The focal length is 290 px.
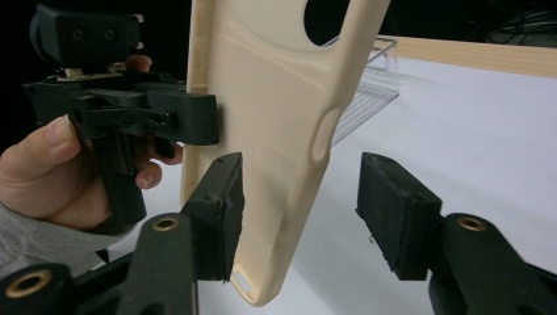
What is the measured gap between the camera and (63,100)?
0.151m

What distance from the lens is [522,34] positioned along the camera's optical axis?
1376mm

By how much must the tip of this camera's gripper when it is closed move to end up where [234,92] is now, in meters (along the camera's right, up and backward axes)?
(-0.027, 0.034, -0.008)

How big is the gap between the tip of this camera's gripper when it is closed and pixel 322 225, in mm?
172

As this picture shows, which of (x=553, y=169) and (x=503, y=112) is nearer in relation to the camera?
(x=553, y=169)

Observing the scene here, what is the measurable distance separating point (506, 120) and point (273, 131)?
0.959ft

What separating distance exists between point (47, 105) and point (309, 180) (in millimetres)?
161

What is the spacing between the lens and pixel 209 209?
2.65 inches

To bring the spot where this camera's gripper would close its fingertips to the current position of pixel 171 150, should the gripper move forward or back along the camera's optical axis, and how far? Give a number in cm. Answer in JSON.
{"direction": "forward", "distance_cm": 7.9}

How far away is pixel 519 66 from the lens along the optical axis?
361 millimetres

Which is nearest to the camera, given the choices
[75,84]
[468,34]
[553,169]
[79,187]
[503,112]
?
[75,84]

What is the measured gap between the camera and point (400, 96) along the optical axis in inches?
14.63

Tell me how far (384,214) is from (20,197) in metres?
0.224

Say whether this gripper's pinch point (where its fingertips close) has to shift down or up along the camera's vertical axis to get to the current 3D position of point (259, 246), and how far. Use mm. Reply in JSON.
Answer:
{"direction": "down", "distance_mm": 33}

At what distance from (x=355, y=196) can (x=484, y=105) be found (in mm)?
178

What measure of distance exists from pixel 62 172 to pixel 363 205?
194 mm

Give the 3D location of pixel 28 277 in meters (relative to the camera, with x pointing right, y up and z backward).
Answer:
(-0.049, -0.024, -0.056)

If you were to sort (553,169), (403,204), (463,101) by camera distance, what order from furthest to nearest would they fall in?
(463,101) → (553,169) → (403,204)

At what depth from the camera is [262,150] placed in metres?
0.113

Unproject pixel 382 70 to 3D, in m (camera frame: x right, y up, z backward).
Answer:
(0.139, 0.115, -0.378)

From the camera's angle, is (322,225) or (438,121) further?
(438,121)

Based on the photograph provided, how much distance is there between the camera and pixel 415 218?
68 mm

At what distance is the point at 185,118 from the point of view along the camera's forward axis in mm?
128

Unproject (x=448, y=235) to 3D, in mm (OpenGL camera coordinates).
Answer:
(39, -18, -64)

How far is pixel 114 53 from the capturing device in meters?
0.184

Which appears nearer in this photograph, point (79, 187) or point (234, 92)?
point (234, 92)

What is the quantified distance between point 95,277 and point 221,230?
0.028 meters
